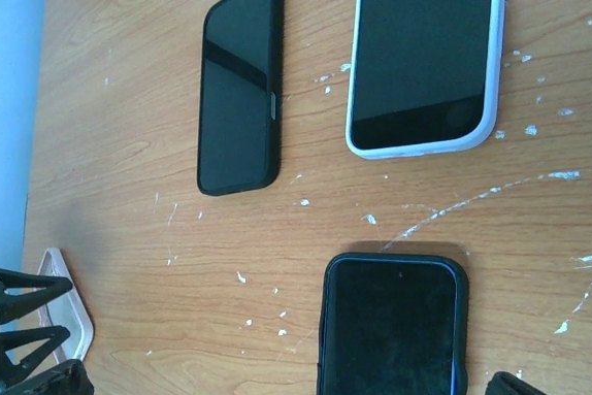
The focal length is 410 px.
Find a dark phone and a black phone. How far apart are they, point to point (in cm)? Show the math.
Dark phone: at (420, 67), depth ≈ 19.9 cm
Black phone: at (392, 371), depth ≈ 19.7 cm
Difference across the image ≈ 15.1 cm
Depth difference = 19.9 − 19.7 = 0.2 cm
Distance = √(difference across the image² + depth difference²) = √(15.1² + 0.2²) = 15.1 cm
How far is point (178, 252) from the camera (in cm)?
33.6
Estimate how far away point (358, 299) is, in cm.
21.2
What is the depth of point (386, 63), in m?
0.212
